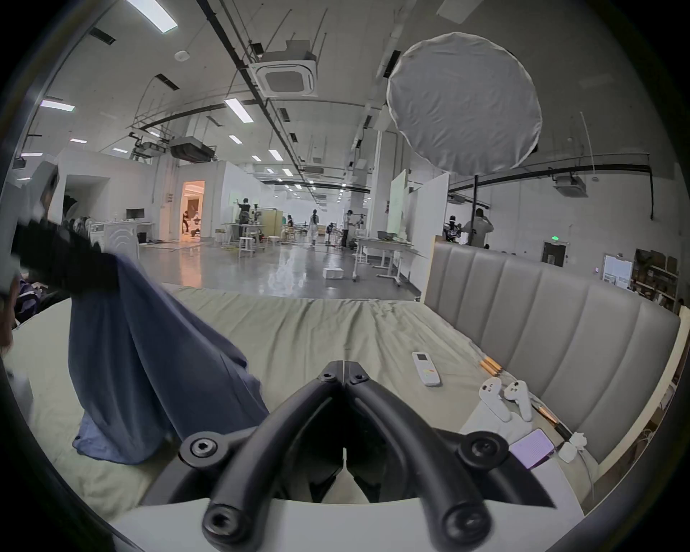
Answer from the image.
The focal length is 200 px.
The distance between the lens and pixel column 183, row 152 is 4.4 meters.
The estimated depth of pixel column 497, row 271 from the camera is 0.6 meters.
Pixel column 188, row 304 is at a depth of 0.7 meters.
